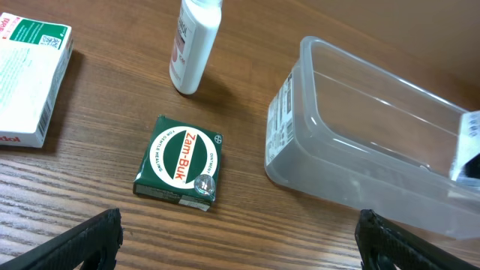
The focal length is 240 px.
In gripper coordinates, how is the printed label at pixel x=185, y=29 offset from the fingertips?
1. right by 1.8 inches, then up by 2.4 inches, then forward by 6.2 inches 2. left by 1.8 inches, then down by 2.4 inches, then forward by 6.2 inches 3. right by 1.8 inches, then down by 2.4 inches, then forward by 6.2 inches 4. left by 1.8 inches, then up by 2.4 inches, then forward by 6.2 inches
Answer: 4
For the fingers to point straight at the small white bottle, how much horizontal and vertical travel is needed?
1. left by 1.6 inches, then down by 1.8 inches 2. left by 1.6 inches, then up by 1.8 inches 3. right by 1.6 inches, then up by 1.8 inches 4. right by 1.6 inches, then down by 1.8 inches
Answer: 2
left/right distance from the fingertips to the green Zam-Buk box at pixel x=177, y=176
1. left by 1.9 inches 2. right by 1.9 inches
Answer: 1
How far must I push the gripper forward so the fingertips line up with the green Zam-Buk box?
1. 6.1 inches 2. 3.3 inches
Answer: 2
